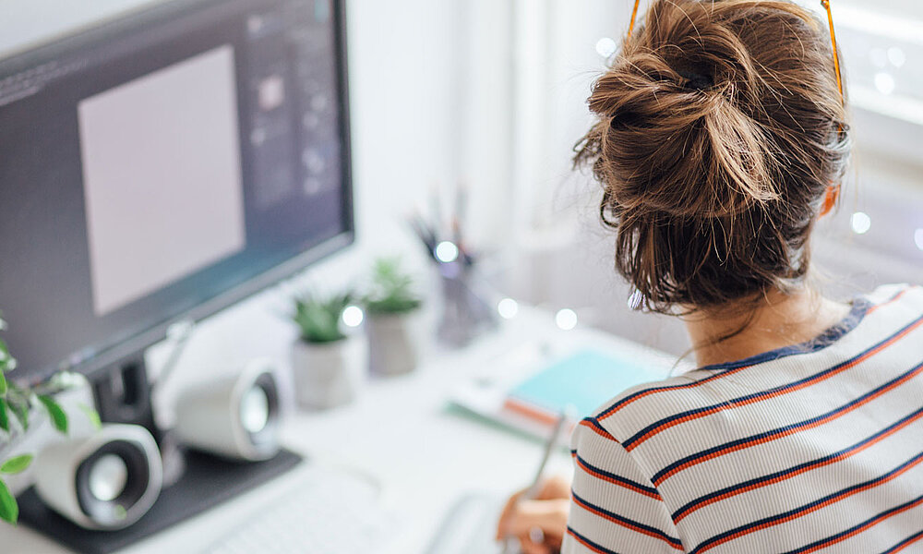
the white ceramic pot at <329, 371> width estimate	8 centimeters
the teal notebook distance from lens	158 centimeters
